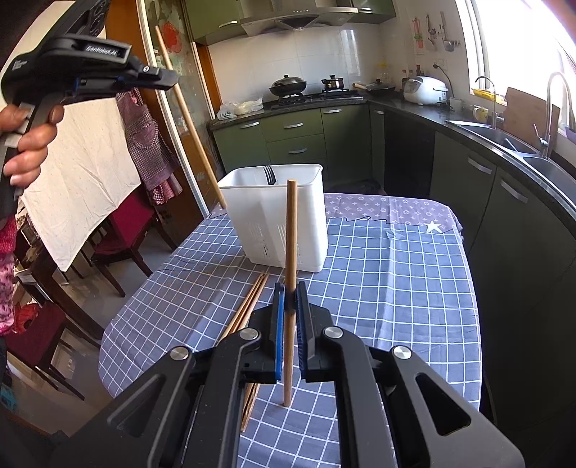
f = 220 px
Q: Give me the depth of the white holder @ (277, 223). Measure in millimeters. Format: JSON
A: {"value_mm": 302}
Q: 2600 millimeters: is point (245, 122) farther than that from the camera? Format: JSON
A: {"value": false}
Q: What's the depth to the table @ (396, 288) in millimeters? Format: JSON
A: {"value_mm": 294}
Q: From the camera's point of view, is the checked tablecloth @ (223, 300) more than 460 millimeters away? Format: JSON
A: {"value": false}
